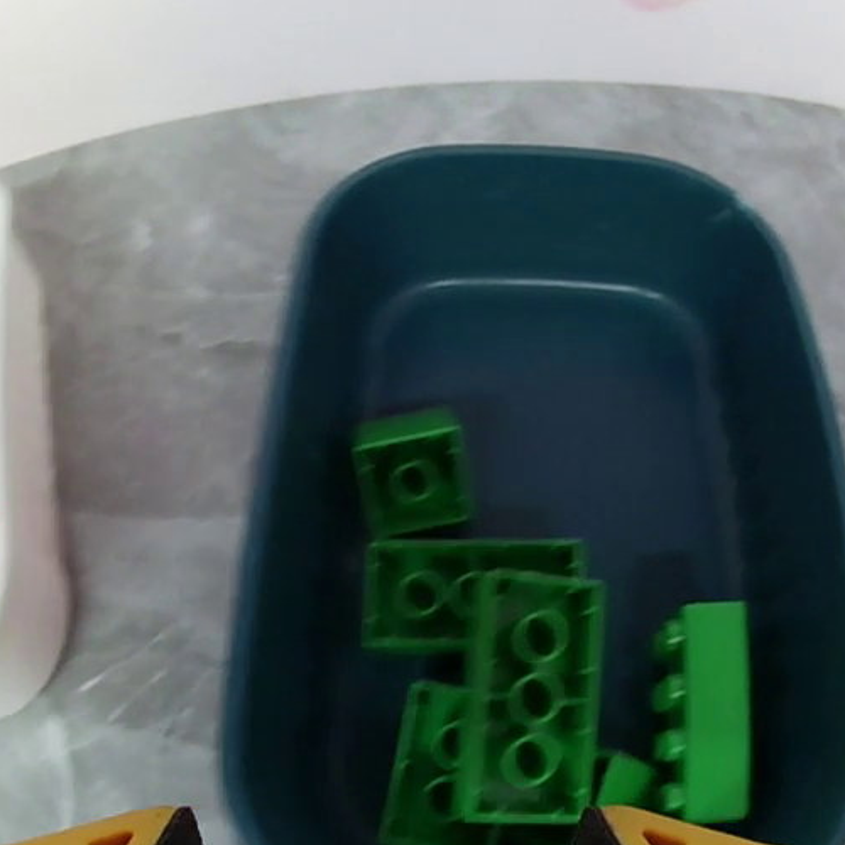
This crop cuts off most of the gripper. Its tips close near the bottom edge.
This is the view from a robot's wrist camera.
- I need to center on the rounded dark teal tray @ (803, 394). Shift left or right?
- right
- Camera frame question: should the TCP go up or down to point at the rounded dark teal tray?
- up
